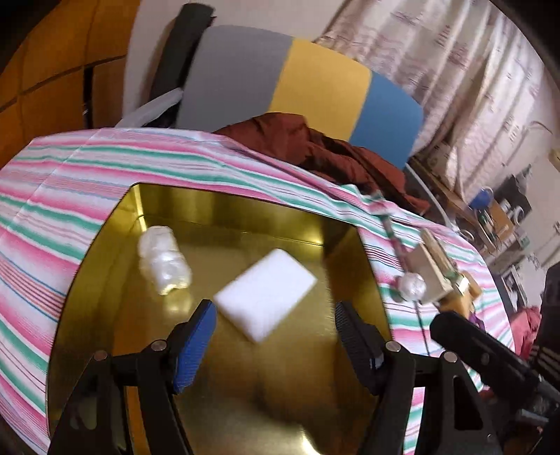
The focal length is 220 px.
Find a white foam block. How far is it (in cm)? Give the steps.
Position in the image: (265, 293)
Opposite edges: (244, 272), (287, 313)
Apparent span = sqrt((287 - 244)**2 + (313 - 272)**2) = 59 px
Physical span ~ 5.7 cm
Distance = focal length * physical span / apparent span = 220 * 5.7 / 59 = 21.3 cm
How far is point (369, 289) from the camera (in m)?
0.209
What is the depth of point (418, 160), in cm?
112.4
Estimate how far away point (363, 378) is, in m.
0.070
